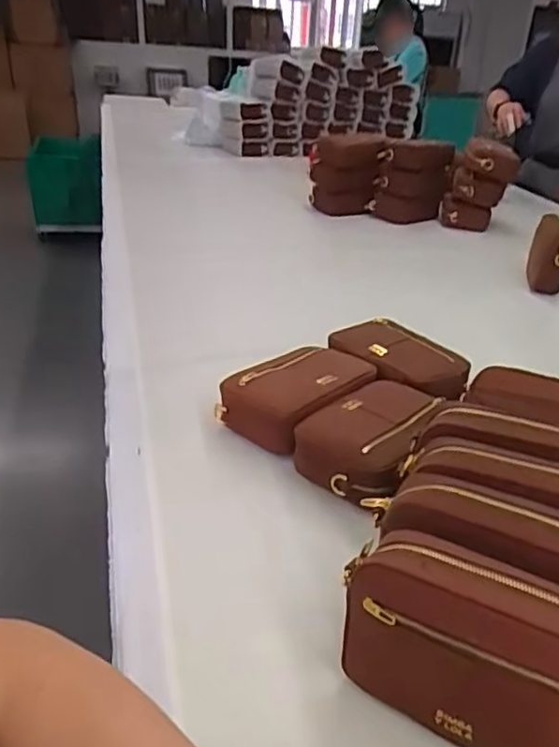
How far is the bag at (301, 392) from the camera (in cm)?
80.1
